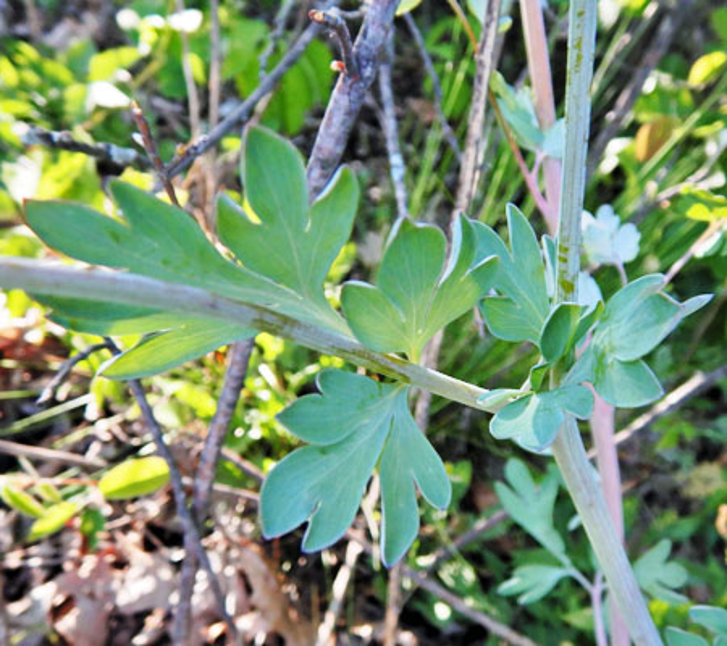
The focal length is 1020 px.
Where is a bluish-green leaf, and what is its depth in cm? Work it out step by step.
Position in the image: (146, 243)
Edge pixels: (26, 204), (278, 291)
Span in the image = √((278 − 26)² + (291 − 204)²) = 267 px
Real span ≈ 4.7 cm
Depth = focal length × real span / span in the image = 1020 × 4.7 / 267 = 18.0 cm
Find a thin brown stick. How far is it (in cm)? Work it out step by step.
Position in the image: (212, 456)
Edge pixels: (186, 620), (241, 343)
Span in the image = √((241 − 186)² + (620 − 343)²) = 282 px
Real span ≈ 8.0 cm
Depth = focal length × real span / span in the image = 1020 × 8.0 / 282 = 28.9 cm
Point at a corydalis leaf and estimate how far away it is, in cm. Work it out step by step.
Position in the image: (288, 222)
Edge pixels: (254, 128), (327, 325)
Span in the image = √((327 − 254)² + (325 − 128)²) = 210 px
Real span ≈ 3.9 cm
Depth = focal length × real span / span in the image = 1020 × 3.9 / 210 = 18.9 cm
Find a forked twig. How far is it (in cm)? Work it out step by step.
Position in the image: (152, 151)
Edge pixels: (131, 102), (176, 205)
Span in the image = √((176 − 131)² + (205 − 102)²) = 112 px
Real span ≈ 2.7 cm
Depth = focal length × real span / span in the image = 1020 × 2.7 / 112 = 24.6 cm
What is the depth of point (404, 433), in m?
0.207
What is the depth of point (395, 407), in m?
0.206
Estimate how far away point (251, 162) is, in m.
0.182
